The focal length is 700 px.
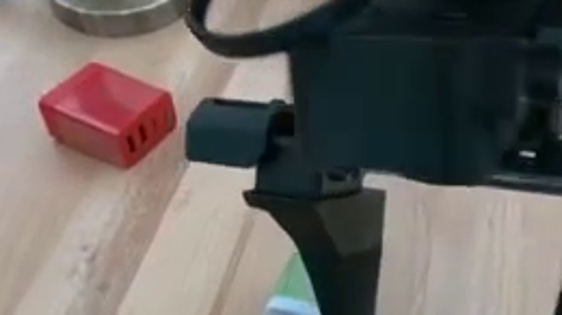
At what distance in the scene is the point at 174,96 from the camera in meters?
0.454

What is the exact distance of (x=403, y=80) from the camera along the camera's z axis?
0.481 ft

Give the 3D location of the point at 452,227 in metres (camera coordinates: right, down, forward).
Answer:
(0.091, 0.037, 0.359)

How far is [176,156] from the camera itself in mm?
412

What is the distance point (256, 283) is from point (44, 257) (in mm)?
106

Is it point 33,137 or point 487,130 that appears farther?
point 33,137

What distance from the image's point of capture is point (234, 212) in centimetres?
37.7

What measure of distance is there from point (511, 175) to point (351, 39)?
77 millimetres

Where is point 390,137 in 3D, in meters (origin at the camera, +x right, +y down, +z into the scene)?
(0.024, -0.004, 0.152)

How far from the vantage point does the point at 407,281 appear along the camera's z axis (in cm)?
33.5

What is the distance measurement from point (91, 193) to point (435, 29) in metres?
0.284

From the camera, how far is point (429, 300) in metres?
0.325

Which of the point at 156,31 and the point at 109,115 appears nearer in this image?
the point at 109,115

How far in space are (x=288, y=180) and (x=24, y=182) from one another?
227mm

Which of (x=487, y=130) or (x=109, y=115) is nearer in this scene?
(x=487, y=130)

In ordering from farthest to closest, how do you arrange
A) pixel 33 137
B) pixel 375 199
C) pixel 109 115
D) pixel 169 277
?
pixel 33 137 > pixel 109 115 > pixel 169 277 > pixel 375 199

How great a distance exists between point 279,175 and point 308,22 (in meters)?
0.074

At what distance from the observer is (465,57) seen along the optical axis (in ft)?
0.456

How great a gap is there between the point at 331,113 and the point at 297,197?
66 millimetres

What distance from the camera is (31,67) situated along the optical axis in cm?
48.1

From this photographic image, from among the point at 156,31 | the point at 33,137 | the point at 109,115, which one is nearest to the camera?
the point at 109,115

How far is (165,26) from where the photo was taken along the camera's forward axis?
1.676 feet

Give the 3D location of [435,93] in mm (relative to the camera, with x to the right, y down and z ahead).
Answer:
(32, -13, 144)
